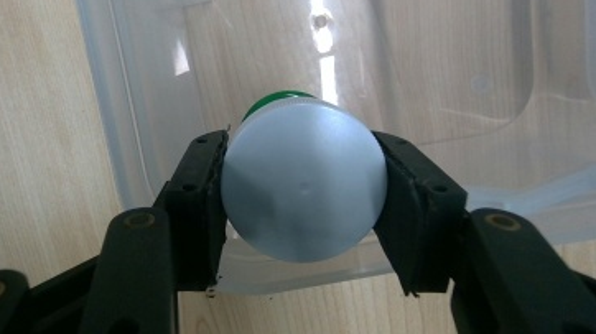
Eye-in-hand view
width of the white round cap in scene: 4.0 cm
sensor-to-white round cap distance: 8.4 cm
